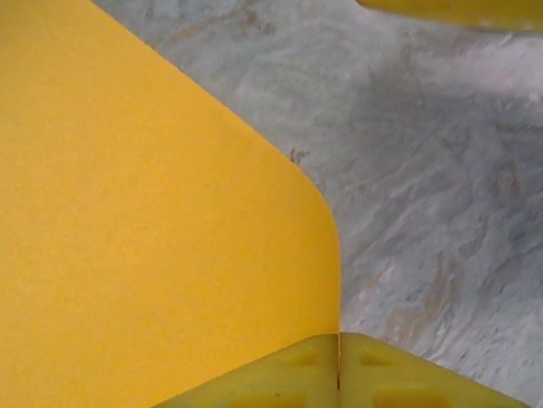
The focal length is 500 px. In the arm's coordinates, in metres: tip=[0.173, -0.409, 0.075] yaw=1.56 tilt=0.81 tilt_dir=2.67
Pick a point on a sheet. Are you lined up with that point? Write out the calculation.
Sheet: pixel (105, 251)
Going straight down, the gripper lands at: (267, 347)
Error right in the image ~ -0.041 m
Error up in the image ~ 0.023 m
Image right, in the arm's axes = (cos(yaw), sin(yaw)) = (cos(1.56), sin(1.56)) = (0.011, 1.000)
Image up, in the arm's axes = (-sin(yaw), cos(yaw)) = (-1.000, 0.011)
Move = error right * image right + error up * image up = -0.041 * (0.011, 1.000) + 0.023 * (-1.000, 0.011) = (-0.023, -0.041) m
Target = tip + move = (0.173, -0.409) + (-0.023, -0.041) = (0.150, -0.450) m
Length of the move = sqrt((-0.023)**2 + (-0.041)**2) = 0.047 m
Lined up (within 0.02 m)? 0.047 >= 0.02, so no
